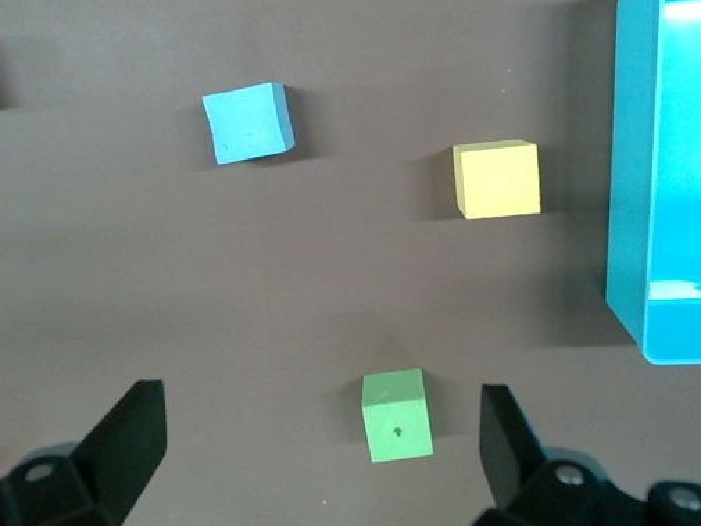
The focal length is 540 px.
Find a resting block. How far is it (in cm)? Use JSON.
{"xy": [394, 407], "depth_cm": 50.9}
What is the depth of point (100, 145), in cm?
53.1
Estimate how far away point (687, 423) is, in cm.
56.6
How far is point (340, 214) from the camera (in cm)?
53.6
